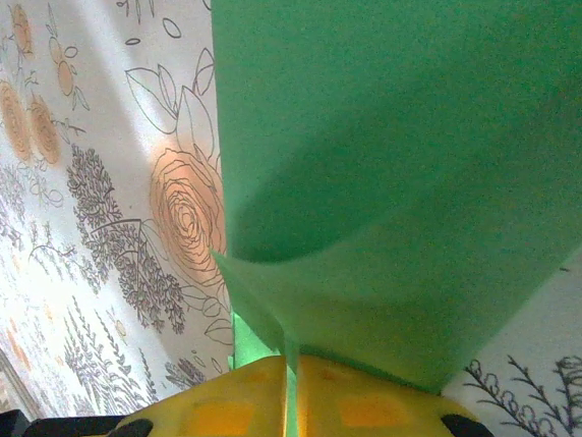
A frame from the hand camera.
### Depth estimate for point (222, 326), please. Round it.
0.11 m

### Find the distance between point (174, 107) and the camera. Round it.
0.10 m

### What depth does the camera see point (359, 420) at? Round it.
0.07 m

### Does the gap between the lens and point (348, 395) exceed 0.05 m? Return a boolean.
True

